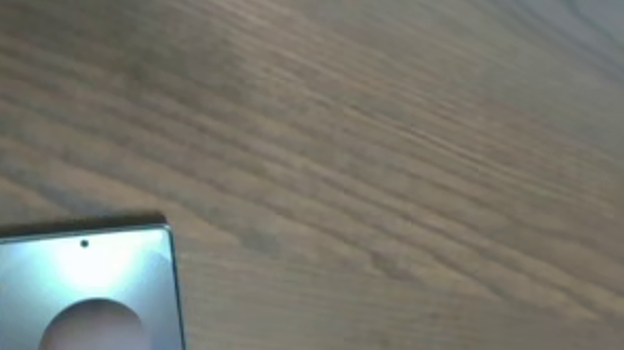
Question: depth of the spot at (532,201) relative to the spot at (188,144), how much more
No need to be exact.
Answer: 12 centimeters

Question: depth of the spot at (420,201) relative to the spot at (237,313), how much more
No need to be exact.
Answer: 8 centimeters

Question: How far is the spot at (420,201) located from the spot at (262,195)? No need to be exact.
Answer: 11 centimeters

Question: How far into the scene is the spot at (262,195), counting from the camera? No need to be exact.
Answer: 35 centimeters

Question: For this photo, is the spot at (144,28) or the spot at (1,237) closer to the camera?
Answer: the spot at (1,237)

